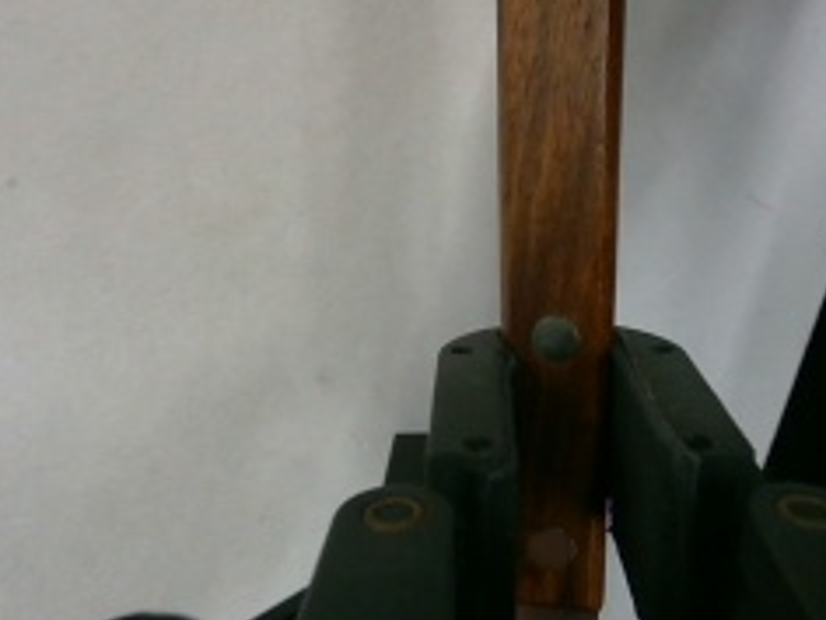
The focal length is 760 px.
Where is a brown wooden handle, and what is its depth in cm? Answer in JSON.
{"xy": [582, 71], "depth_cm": 8.2}
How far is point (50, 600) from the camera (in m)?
0.122
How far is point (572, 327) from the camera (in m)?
0.087
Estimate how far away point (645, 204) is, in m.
0.144
